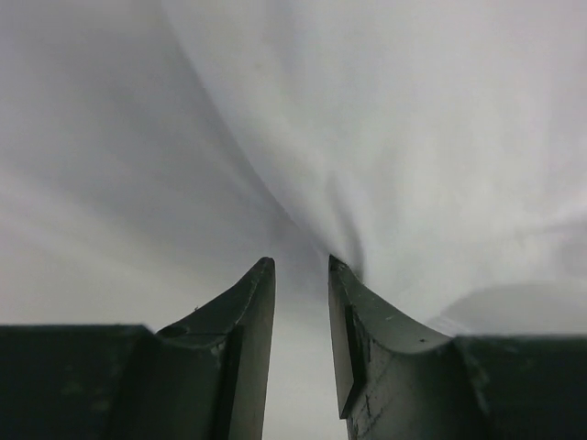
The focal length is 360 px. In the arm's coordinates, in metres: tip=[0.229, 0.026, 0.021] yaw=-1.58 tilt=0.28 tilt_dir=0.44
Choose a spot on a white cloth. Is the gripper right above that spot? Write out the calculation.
White cloth: at (186, 139)
Spot straight below the gripper: (303, 251)
Offset right in the image ≈ -0.041 m
Offset up in the image ≈ 0.052 m
Image right, in the arm's axes = (cos(yaw), sin(yaw)) = (cos(-1.58), sin(-1.58)) = (-0.009, -1.000)
Image up, in the arm's axes = (-sin(yaw), cos(yaw)) = (1.000, -0.009)
Move = offset right * image right + offset up * image up = -0.041 * (-0.009, -1.000) + 0.052 * (1.000, -0.009) = (0.052, 0.041) m
Target = tip + move = (0.229, 0.026) + (0.052, 0.041) = (0.281, 0.067) m
Length of the move = sqrt(0.052^2 + 0.041^2) = 0.066 m
Lined up (within 0.02 m)? 0.066 >= 0.02, so no
